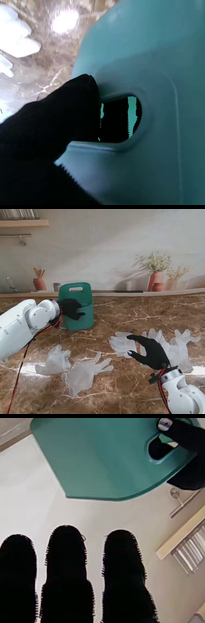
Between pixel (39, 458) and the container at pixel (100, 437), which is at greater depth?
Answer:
pixel (39, 458)
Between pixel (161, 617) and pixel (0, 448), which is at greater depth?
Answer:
pixel (161, 617)
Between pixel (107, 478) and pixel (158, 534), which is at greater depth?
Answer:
pixel (158, 534)
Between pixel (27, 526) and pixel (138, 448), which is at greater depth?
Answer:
pixel (27, 526)
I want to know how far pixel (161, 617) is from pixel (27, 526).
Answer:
0.408 m
